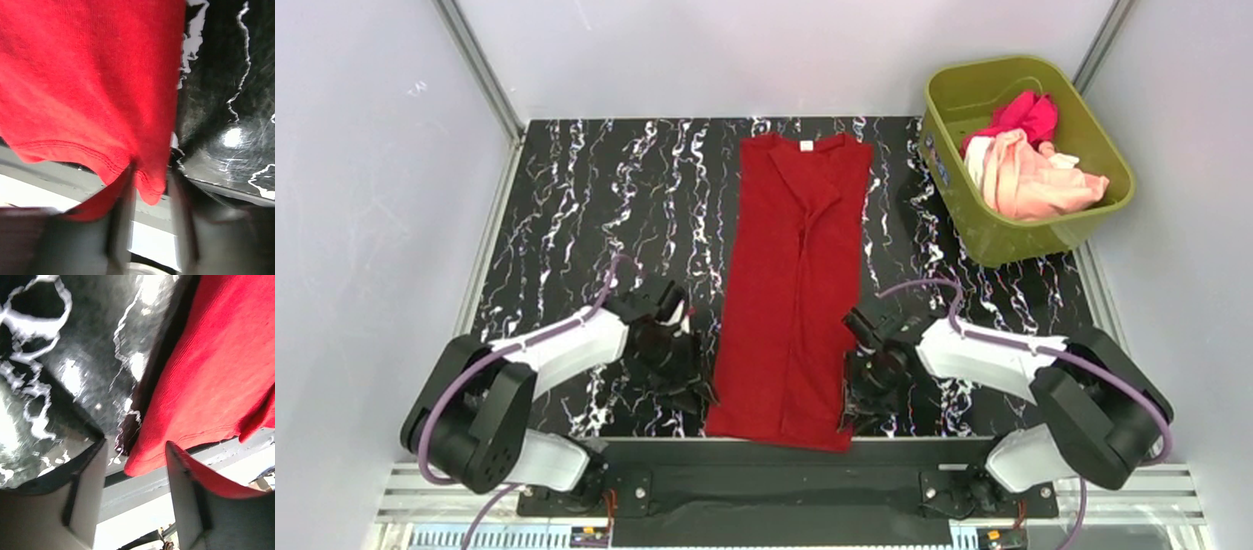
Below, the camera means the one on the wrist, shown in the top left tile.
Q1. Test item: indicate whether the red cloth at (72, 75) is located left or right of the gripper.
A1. Left

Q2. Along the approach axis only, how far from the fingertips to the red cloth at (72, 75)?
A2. About 0.6 centimetres

